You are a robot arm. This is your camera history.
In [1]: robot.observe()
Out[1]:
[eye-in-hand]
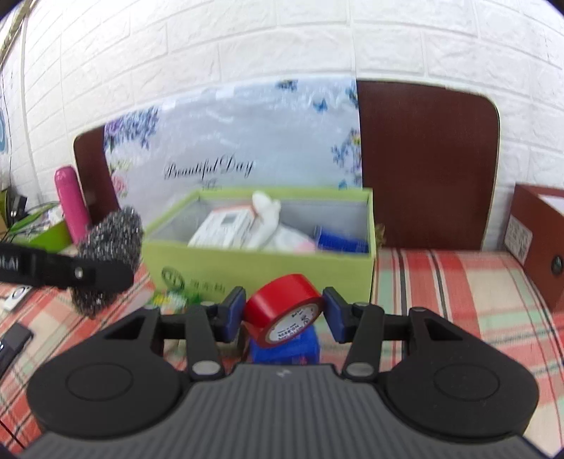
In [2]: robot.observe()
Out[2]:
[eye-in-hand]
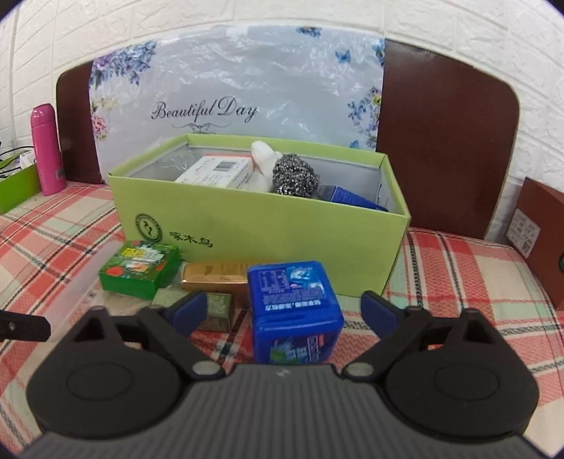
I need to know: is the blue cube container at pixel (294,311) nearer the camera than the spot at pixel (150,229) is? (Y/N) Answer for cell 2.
Y
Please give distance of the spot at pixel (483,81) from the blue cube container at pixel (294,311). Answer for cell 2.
I'd say 35.3 cm.
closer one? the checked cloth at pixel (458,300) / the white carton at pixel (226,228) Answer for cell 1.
the checked cloth
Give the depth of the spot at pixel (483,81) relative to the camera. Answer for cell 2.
About 22.0 cm.
